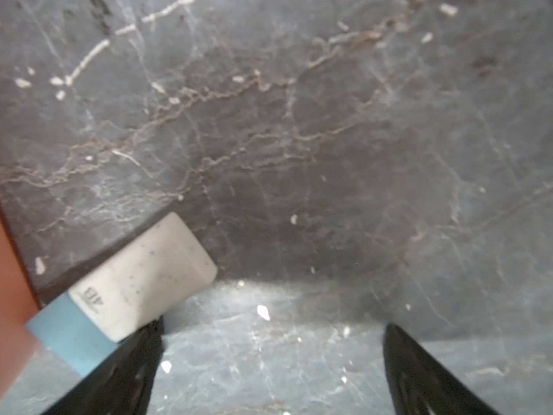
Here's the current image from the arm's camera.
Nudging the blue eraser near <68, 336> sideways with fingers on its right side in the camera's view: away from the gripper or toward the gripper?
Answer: Away from the gripper
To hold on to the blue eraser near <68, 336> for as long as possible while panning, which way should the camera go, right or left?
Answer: Left
